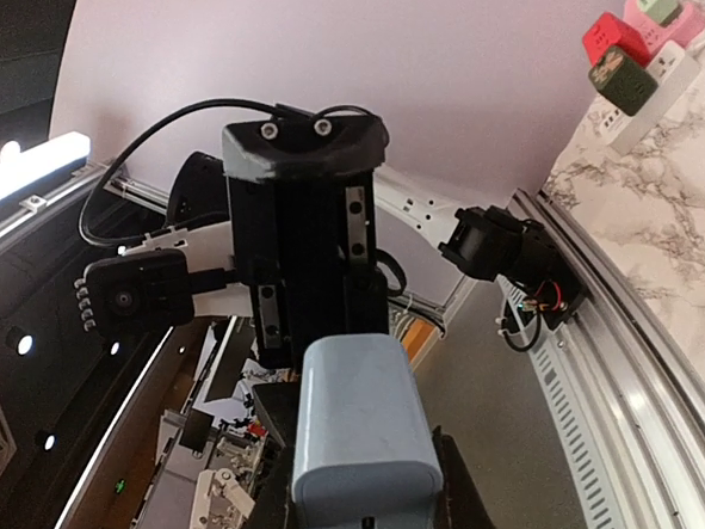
<question>Is the gap between the camera and the plug @ <363, 431> smaller than 30 mm?
[1] Yes [2] No</question>
<answer>2</answer>
<question>what depth is the point at <525, 444> at
[1] 210 mm [2] 418 mm</question>
<answer>2</answer>
<question>what is distance of the point at <59, 450> to the camera
[1] 1586 mm [2] 3269 mm</question>
<answer>2</answer>
<question>Judge whether the point at <650, 295> lies more than 200 mm away from the camera.
[1] Yes [2] No</question>
<answer>1</answer>
<question>Tell me: the point at <156, 371> or the point at <47, 401>, which is nearer the camera?
[1] the point at <47, 401> [2] the point at <156, 371></question>
<answer>1</answer>
<question>Now find how far the point at <47, 401> is from the point at <156, 371>.
[1] 603 mm [2] 1314 mm</question>
<answer>2</answer>
<question>Depth of the point at <264, 81> from the viewer?
[1] 630 mm [2] 938 mm</question>
<answer>1</answer>
